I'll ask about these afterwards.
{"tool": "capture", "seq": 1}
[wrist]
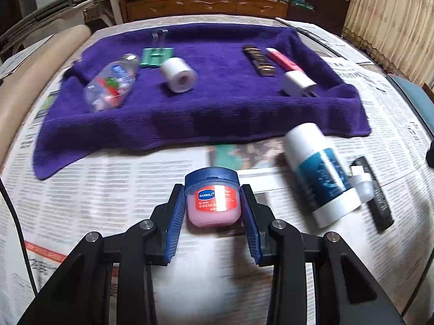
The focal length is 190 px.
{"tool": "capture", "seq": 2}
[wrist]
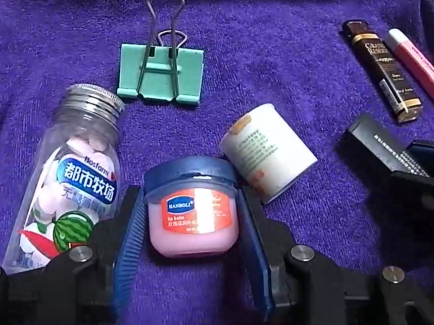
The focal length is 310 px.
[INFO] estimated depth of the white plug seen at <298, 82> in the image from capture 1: 17.6 cm
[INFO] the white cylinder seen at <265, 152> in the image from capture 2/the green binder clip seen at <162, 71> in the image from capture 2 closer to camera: the white cylinder
